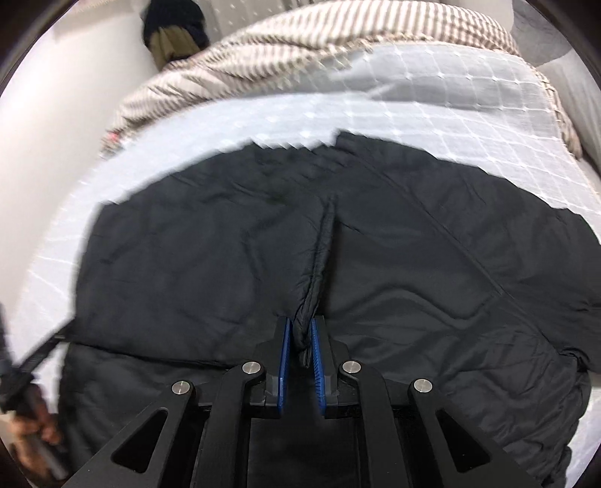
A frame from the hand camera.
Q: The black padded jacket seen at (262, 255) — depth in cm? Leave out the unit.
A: 17.1
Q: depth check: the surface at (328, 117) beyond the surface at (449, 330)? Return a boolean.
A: True
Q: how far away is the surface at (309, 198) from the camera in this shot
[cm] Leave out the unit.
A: 20.8
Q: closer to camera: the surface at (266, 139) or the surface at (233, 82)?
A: surface at (266, 139)
